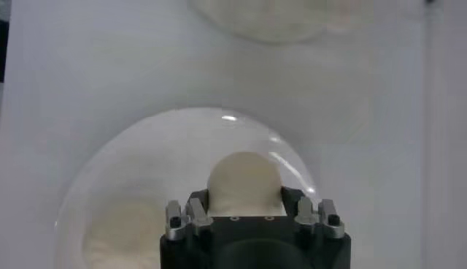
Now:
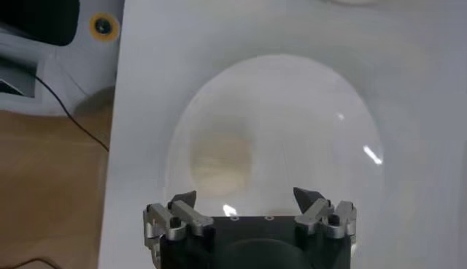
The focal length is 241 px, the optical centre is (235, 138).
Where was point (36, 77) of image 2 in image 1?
out of view
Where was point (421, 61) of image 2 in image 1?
[366, 97]
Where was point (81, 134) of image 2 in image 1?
hidden
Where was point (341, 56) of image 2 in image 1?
[272, 99]
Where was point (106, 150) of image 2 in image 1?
hidden
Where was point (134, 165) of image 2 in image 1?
[21, 247]
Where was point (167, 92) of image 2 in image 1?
[62, 158]
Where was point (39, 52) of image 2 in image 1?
out of view
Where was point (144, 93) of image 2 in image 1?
[33, 162]
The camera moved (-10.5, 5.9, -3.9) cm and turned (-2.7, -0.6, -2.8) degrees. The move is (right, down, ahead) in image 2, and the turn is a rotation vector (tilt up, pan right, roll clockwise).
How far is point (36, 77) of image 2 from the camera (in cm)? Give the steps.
Match in image 1: out of view, so can't triangulate
Estimated depth ~ 70.4 cm
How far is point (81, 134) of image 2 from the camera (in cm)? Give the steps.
Match in image 1: hidden, so can't triangulate
Estimated depth ~ 98.3 cm
